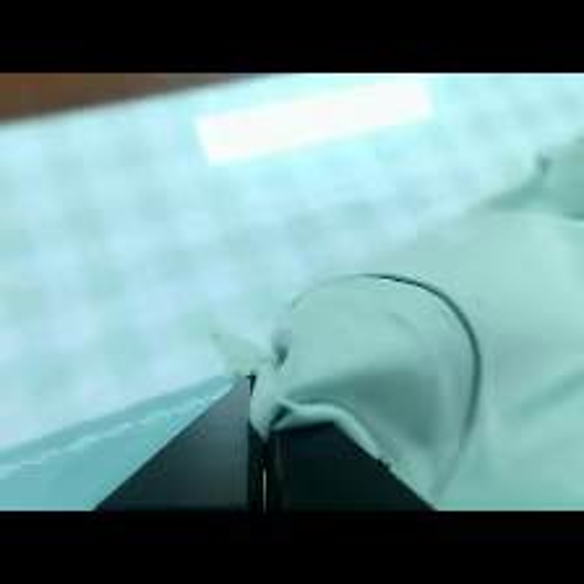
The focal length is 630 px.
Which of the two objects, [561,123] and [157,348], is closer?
[157,348]

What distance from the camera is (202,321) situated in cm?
64.4

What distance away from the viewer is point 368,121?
2.681 ft

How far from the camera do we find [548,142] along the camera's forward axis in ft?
2.835

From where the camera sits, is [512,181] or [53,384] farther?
[512,181]

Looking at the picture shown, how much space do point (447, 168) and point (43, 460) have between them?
588 mm

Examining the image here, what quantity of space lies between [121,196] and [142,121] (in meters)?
0.110

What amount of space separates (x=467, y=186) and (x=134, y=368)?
48.0 cm

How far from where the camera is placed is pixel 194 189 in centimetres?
71.6

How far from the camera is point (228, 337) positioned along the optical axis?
0.642m

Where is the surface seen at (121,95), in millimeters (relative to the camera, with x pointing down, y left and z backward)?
(-249, 181, -752)

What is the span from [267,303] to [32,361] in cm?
24.0

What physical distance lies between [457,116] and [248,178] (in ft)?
1.054

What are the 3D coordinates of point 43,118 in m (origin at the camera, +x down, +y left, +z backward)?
(-0.210, 0.262, -0.715)

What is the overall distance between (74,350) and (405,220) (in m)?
0.409

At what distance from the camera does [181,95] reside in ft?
2.530

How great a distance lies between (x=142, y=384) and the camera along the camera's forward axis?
1.972 feet

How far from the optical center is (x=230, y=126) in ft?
2.514

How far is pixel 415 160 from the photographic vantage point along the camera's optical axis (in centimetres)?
80.3

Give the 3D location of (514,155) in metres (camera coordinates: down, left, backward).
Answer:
(-0.198, -0.326, -0.841)
